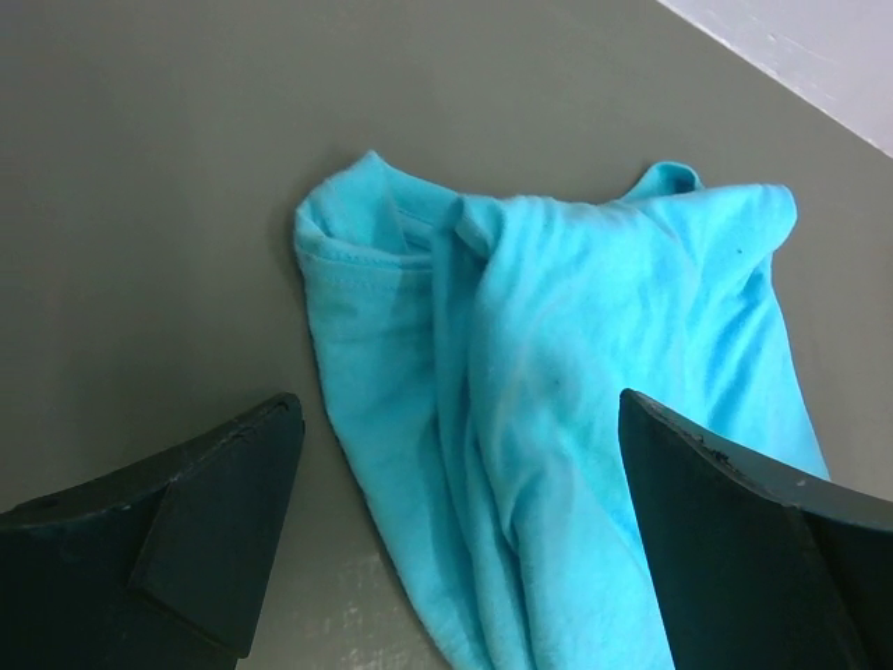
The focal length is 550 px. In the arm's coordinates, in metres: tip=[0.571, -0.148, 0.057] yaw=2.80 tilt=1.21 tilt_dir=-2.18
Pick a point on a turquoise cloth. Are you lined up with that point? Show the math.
Turquoise cloth: pixel (484, 327)
Going straight down, the gripper lands at: (414, 413)
Offset right in the picture ~ 0.012 m
Offset up in the picture ~ 0.026 m
Picture right, in the arm's axes = (cos(yaw), sin(yaw)) = (cos(2.80), sin(2.80)) = (-0.942, 0.335)
Picture up, in the arm's axes = (-sin(yaw), cos(yaw)) = (-0.335, -0.942)
Move = offset right * picture right + offset up * picture up = 0.012 * (-0.942, 0.335) + 0.026 * (-0.335, -0.942) = (-0.020, -0.020) m
New position = tip + move = (0.571, -0.148) + (-0.020, -0.020) = (0.551, -0.168) m
Length of the move = sqrt((-0.020)**2 + (-0.020)**2) = 0.028 m
Lined up (within 0.02 m)? 0.028 >= 0.02, so no
